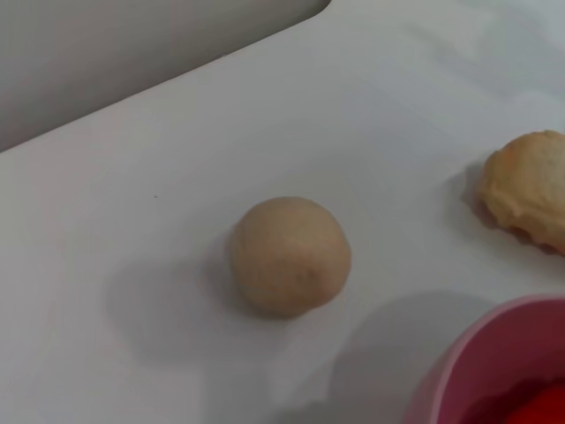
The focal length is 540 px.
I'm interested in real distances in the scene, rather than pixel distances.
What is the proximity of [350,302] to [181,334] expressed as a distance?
89 mm

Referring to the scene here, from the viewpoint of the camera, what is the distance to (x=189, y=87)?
0.359 m

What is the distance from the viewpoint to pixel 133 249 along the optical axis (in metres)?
0.294

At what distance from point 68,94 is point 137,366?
188 millimetres

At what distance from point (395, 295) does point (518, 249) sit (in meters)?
0.080

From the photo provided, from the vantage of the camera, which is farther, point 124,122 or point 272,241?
point 124,122

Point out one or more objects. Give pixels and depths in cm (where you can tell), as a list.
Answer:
- beige ball (290,256): 24.9 cm
- tan biscuit-like toy (530,189): 29.3 cm
- orange (538,411)

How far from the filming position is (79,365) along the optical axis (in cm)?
26.0

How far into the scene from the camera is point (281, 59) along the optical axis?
379 millimetres

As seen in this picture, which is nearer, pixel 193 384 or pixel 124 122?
pixel 193 384

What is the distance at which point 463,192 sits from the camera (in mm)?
327

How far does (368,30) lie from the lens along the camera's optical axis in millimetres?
401

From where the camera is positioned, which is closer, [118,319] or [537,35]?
[118,319]

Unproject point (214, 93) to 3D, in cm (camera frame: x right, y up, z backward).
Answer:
(-4.1, 8.1, -35.8)

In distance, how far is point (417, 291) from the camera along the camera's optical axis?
0.291 meters

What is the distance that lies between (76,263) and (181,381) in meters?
0.086

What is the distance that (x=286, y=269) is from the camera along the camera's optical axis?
0.816ft

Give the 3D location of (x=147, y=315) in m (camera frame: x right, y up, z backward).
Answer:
(-0.066, -0.052, -0.275)
